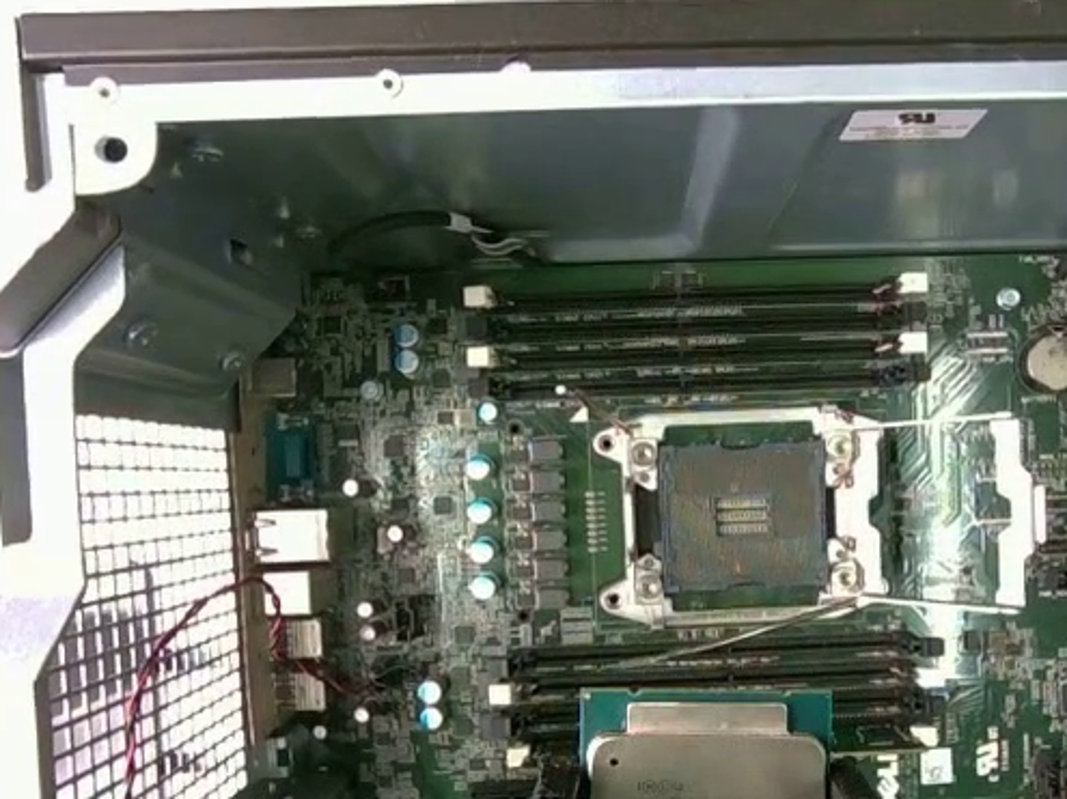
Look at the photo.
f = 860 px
Prompt: In relation to the motherboard at x=404, y=470, is the open socket right or left in the image?
(a) right
(b) left
Response: (a) right

Prompt: Do you think the open socket is too wide for the gripper fingers if they open to 20cm?
(a) No
(b) Yes
Response: (a) No

